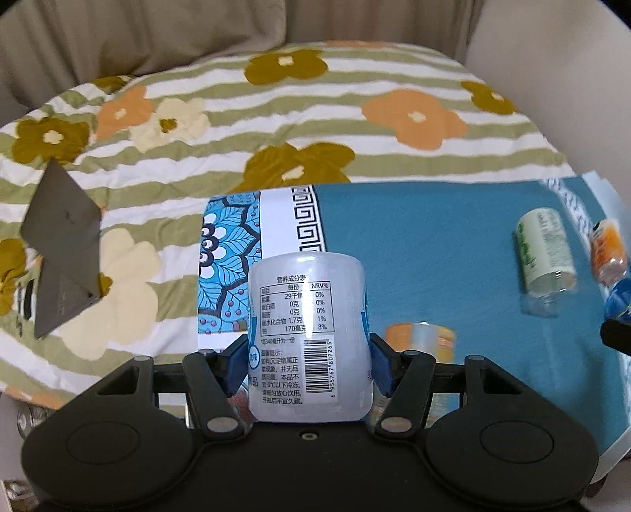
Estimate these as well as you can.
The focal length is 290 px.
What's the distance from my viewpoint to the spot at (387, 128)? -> Roughly 65.0cm from the viewpoint.
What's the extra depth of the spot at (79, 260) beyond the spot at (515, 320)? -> About 17.2cm further away.
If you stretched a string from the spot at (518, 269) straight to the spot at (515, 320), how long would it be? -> approx 6.5cm
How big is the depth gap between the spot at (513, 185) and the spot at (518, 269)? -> Around 6.7cm deeper.
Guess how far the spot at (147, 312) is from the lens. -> The depth is 46.1cm.
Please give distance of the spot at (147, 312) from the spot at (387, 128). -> My estimate is 66.9cm.
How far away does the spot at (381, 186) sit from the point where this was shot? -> It's about 33.5cm away.
